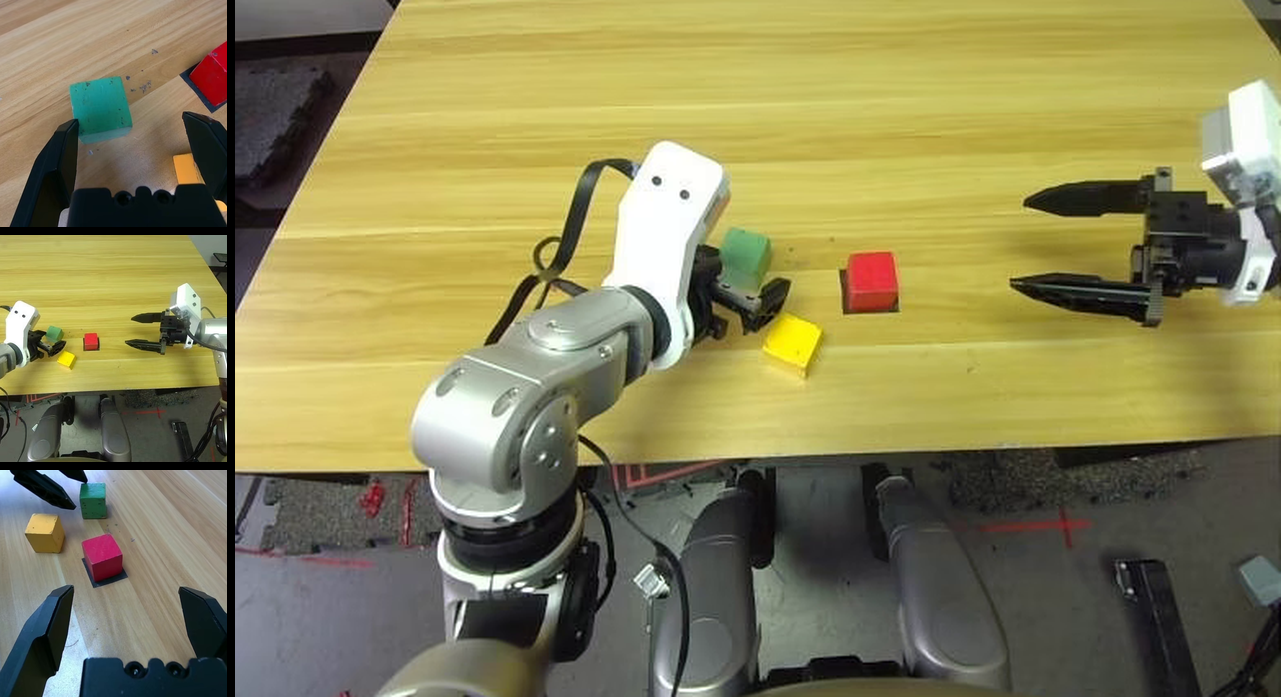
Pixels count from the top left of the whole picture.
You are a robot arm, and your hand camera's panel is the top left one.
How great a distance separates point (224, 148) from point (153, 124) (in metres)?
0.093

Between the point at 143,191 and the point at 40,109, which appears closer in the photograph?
the point at 143,191

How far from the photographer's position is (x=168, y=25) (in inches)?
8.15

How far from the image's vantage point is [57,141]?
3.60 inches

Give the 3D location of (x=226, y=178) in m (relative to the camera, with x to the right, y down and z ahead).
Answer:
(0.047, 0.027, 0.078)

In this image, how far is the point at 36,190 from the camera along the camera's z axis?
6.7 cm

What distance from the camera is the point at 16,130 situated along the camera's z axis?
0.162 metres

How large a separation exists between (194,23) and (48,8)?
0.538 ft

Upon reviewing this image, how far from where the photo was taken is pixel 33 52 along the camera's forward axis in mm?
188

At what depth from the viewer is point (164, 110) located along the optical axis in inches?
6.92

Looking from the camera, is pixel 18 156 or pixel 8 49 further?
pixel 8 49

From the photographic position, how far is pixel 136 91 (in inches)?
7.10

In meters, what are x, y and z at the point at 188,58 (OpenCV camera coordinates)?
(0.078, -0.057, 0.195)

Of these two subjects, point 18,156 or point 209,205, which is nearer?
point 209,205

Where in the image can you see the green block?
[100,108]

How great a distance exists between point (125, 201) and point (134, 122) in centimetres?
11.2

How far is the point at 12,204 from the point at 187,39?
0.227m

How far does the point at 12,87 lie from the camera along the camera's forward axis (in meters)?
0.175
